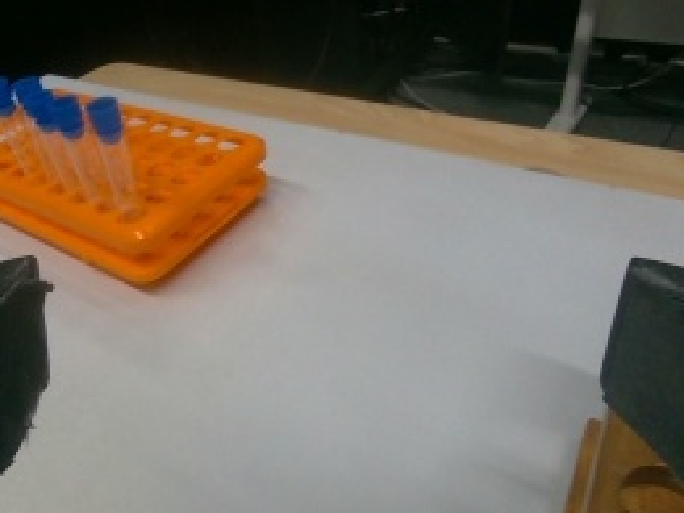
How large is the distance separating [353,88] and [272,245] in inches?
57.65

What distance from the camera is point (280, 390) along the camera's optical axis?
0.28m

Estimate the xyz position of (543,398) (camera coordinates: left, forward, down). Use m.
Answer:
(-0.088, 0.268, 0.063)

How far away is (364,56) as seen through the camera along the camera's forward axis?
173.6 centimetres

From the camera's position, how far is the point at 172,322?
0.31m

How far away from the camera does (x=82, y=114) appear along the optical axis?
0.28 meters

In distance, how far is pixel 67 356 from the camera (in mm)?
294

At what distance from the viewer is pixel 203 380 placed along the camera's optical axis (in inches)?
11.07

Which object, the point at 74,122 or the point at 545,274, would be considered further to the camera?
the point at 545,274

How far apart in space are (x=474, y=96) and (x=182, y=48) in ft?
3.10

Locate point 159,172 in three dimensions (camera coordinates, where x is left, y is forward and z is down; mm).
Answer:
(118, 356, -54)

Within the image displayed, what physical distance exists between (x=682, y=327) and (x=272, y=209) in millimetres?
331

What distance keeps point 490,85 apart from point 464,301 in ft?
5.93

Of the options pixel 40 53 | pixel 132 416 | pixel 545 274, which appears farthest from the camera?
pixel 40 53

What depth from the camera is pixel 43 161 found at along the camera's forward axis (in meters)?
0.33

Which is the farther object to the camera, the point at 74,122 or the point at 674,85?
the point at 674,85

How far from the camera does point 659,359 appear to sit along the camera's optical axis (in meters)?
0.08

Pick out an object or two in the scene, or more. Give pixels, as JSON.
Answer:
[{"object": "orange rack", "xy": [143, 195]}]
